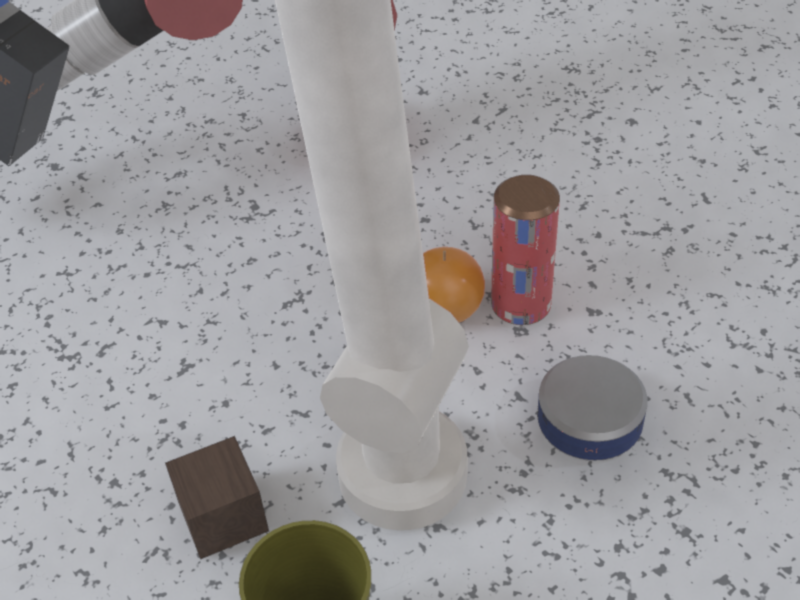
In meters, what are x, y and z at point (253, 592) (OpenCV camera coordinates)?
(-0.095, 0.189, 0.735)

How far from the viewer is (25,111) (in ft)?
2.367

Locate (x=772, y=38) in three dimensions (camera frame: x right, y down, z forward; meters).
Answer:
(0.413, -0.290, 1.261)

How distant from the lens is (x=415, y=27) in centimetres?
130.5

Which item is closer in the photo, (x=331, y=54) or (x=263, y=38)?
(x=331, y=54)

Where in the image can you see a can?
(524,248)

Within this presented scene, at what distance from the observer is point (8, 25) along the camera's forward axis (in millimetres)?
706

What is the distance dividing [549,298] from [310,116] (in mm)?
421

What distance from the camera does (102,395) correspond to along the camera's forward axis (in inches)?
37.74

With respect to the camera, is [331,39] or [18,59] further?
[18,59]

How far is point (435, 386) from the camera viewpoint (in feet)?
2.515

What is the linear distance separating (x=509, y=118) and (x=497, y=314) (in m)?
0.281

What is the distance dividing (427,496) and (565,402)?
13.7cm

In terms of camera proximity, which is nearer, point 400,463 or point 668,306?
point 400,463

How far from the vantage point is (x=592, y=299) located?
100.9 centimetres

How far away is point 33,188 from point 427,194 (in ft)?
1.300

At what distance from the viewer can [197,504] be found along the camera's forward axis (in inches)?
32.15

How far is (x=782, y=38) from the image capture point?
1.260 m
